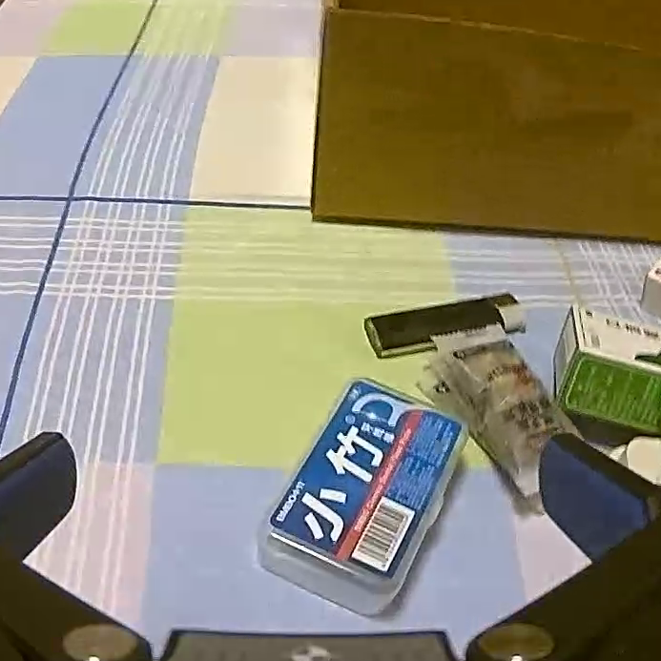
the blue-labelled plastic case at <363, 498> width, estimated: 53 millimetres
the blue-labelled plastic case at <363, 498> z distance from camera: 243 millimetres
